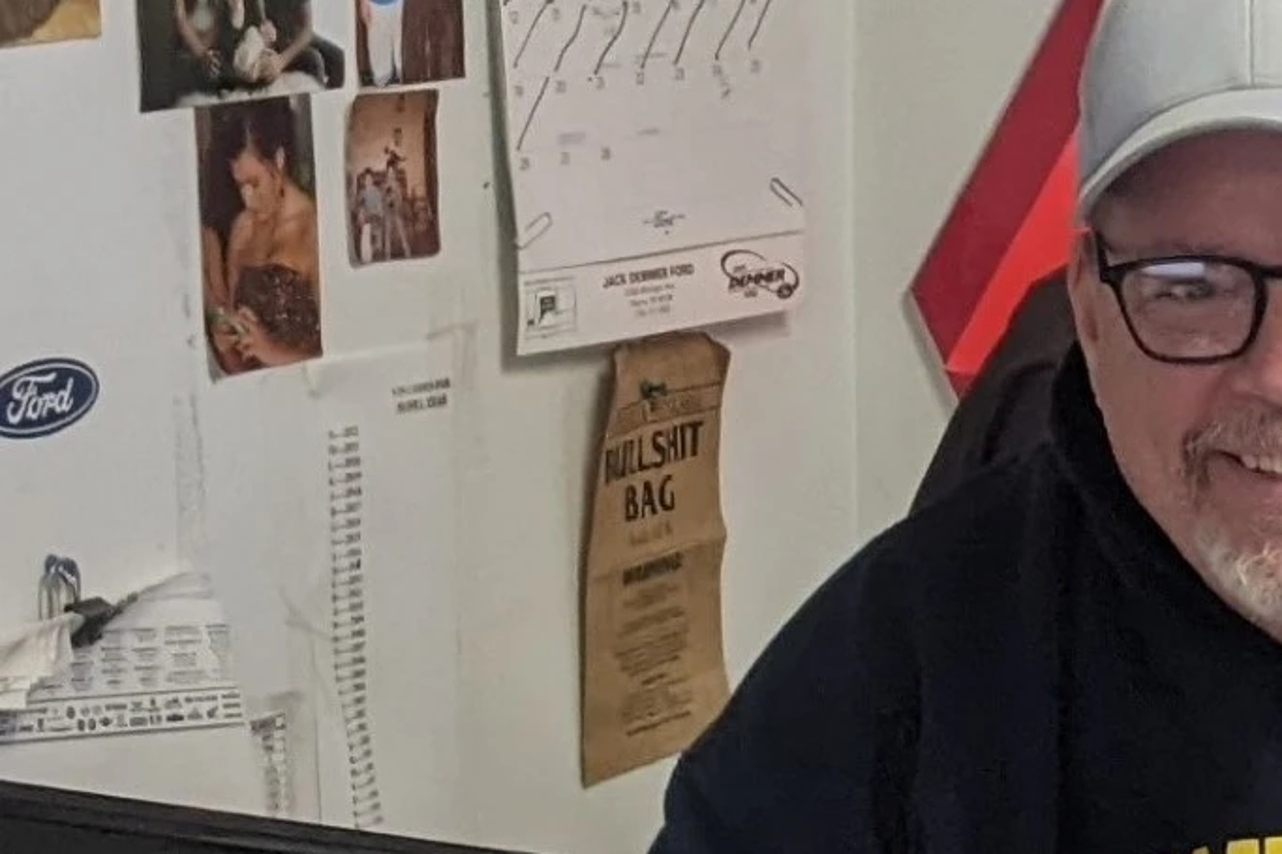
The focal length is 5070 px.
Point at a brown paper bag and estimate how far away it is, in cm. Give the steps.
Location: (654, 562)
Edges: (635, 766), (672, 333)
Apparent span = sqrt((672 - 635)^2 + (766 - 333)^2) = 435 px
Physical span ≈ 24.6 cm
Depth = focal length * physical span / apparent span = 5070 * 24.6 / 435 = 286.7 cm
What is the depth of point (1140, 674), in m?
2.273
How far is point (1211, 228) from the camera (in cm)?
220.3
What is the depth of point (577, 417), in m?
2.764
